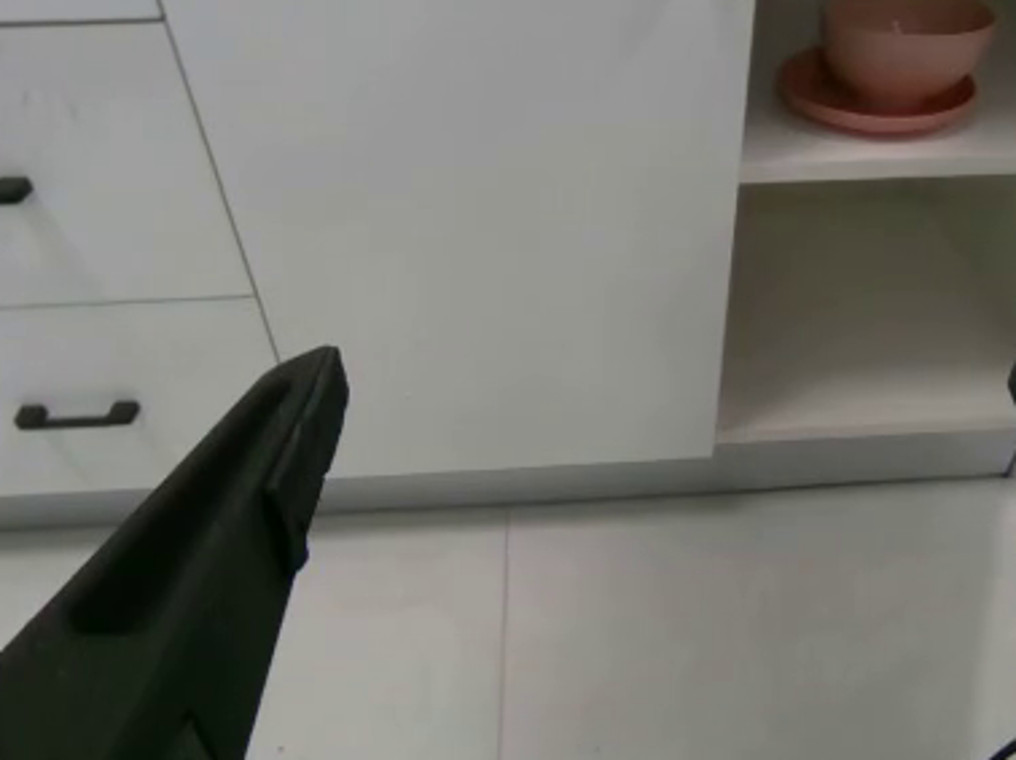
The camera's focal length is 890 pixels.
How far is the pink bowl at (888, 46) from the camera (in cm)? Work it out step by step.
Actual size ~ 12.7 cm
Opposite edges: (826, 46), (985, 46)
Size in the image = 985 - 826 = 159 px
Depth = focal length * actual size / size in the image = 890 * 12.7 / 159 = 71.1 cm
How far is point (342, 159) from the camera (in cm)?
64.1
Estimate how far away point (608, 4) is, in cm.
58.7
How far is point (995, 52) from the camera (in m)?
0.853
